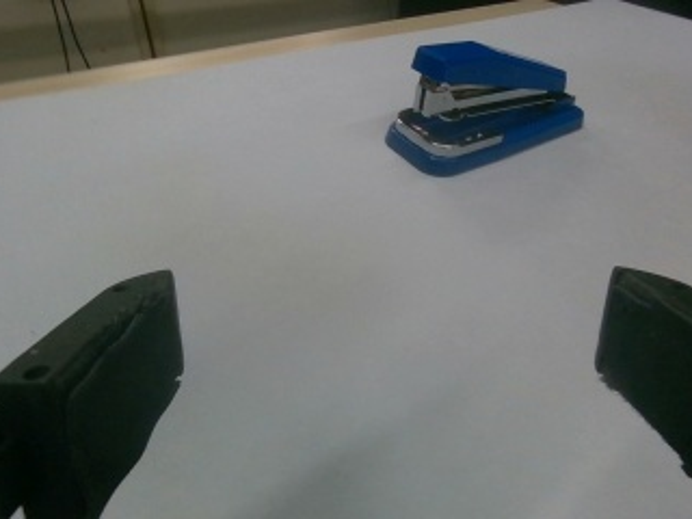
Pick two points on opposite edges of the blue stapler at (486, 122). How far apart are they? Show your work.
Real size ≈ 6.6 cm
Opposite edges: (473, 166), (507, 53)
Apparent size = √((507 − 473)² + (166 − 53)²) = 118 px
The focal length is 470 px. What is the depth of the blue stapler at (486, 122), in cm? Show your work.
Distance = focal length × real size / apparent size = 470 × 6.6 / 118 = 26.3 cm
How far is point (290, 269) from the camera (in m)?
0.209
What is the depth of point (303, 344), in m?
0.179
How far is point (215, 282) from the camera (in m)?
0.201
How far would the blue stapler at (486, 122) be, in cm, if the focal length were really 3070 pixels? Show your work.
Distance = focal length × real size / apparent size = 3070 × 6.6 / 118 = 171.7 cm
